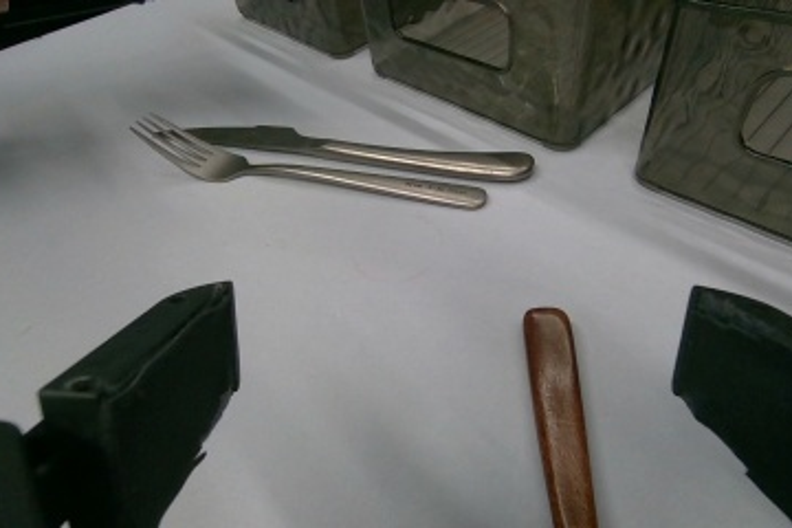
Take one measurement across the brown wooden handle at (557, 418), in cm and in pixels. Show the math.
Actual size ≈ 1.3 cm
Edge pixels: (538, 421), (581, 415)
Size in the image = √((581 − 538)² + (421 − 415)²) = 43 px
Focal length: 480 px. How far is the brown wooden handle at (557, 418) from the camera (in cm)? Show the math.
Depth = focal length × actual size / size in the image = 480 × 1.3 / 43 = 14.5 cm
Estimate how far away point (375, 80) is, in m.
0.303
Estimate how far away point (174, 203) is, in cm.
24.9
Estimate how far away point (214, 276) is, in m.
0.208
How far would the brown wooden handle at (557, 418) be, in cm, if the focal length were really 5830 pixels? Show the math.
Depth = focal length × actual size / size in the image = 5830 × 1.3 / 43 = 176.3 cm
